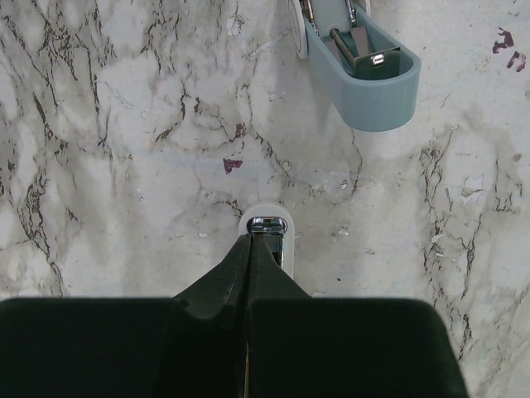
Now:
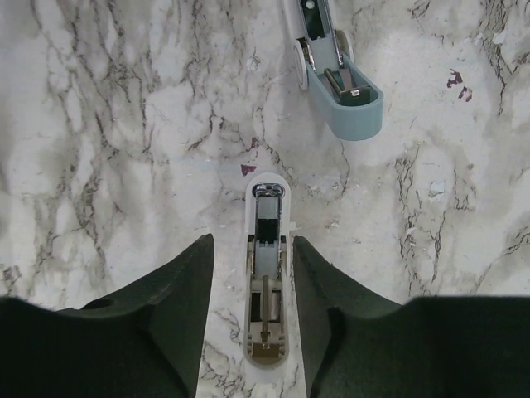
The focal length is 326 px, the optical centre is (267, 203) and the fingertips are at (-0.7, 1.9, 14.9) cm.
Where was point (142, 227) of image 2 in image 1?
[104, 238]
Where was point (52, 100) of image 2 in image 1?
out of view
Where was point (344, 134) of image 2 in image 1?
[360, 121]
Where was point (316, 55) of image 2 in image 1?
[319, 11]
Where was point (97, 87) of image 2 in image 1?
[32, 60]
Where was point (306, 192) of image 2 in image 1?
[307, 193]
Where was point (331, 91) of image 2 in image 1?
[341, 59]
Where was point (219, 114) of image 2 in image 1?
[193, 93]
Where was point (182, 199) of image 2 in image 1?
[151, 203]
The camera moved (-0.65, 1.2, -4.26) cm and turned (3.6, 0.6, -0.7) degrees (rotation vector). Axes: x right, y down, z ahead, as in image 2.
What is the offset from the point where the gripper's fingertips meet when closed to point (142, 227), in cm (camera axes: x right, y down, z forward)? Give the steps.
Match in image 1: (104, 238)
Lens distortion: small
Corrected for the turn = (104, 238) rotated by (-3.6, -0.6, 0.7) degrees = (98, 257)
Disparity in x = 98 - 142 = -44 px
Pixels from centre = 98 - 267 = -169 px
Depth = (focal length * move right - pixels from centre * move ahead) / disparity = (326 * (-0.65) - (-169) * (-4.26)) / (-44) = (-211.9 - 719.94) / (-44) = -931.84 / (-44) = 21.2 cm
Right of the camera = (x - centre x) * depth / focal length = (142 - 267) * 21.2 / 326 = -8.1 cm
Down from the camera = (y - centre y) * depth / focal length = (227 - 203) * 21.2 / 326 = 1.6 cm
From the fingertips = (right, down, depth) - fingertips = (-8.1, 1.6, 21.2) - (-0.7, 1.9, 14.9) = (-7.4, -0.3, 6.3) cm
Would closing now pinch that exact spot? no
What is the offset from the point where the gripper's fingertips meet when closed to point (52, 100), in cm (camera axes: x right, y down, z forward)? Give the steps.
Match in image 1: out of view, so can't triangulate
Depth by eye: about 19.3 cm
Right of the camera: about -12.9 cm
Down from the camera: about -6.1 cm
From the fingertips = (right, down, depth) - fingertips = (-12.9, -6.1, 19.3) - (-0.7, 1.9, 14.9) = (-12.2, -8.0, 4.4) cm
Would closing now pinch that exact spot? no
